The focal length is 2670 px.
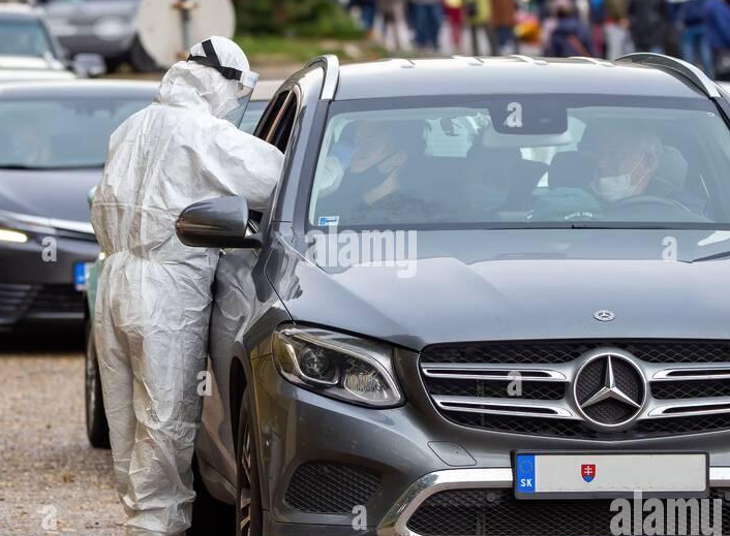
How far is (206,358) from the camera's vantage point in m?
8.45

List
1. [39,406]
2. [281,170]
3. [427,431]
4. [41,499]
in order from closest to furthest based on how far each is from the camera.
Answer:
[427,431]
[281,170]
[41,499]
[39,406]

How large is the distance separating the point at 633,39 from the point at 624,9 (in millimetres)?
2713

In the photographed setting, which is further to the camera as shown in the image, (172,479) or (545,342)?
(172,479)

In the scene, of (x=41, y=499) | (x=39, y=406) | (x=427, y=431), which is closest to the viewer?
(x=427, y=431)

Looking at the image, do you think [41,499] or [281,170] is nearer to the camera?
[281,170]

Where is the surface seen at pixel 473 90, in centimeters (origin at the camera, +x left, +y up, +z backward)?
(-34, 56, -848)

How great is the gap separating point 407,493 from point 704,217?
1.63 meters

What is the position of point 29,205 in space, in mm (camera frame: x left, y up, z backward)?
(1959, 368, -15573)

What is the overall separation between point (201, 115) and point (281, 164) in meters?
0.30

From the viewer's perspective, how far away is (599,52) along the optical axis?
38.1 meters

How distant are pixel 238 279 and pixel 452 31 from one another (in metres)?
39.5

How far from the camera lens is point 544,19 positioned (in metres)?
44.6

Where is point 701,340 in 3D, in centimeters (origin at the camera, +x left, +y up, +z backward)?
(-89, -19, -709)

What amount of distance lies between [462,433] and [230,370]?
1.09 meters

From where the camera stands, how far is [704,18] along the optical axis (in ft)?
101

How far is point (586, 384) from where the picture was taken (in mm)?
7037

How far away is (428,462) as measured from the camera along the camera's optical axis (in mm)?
7011

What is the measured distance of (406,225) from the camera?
314 inches

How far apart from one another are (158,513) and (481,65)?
184 centimetres

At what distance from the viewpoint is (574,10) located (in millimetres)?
32386

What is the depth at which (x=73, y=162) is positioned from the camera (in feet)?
53.5

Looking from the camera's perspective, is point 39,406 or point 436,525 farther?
point 39,406
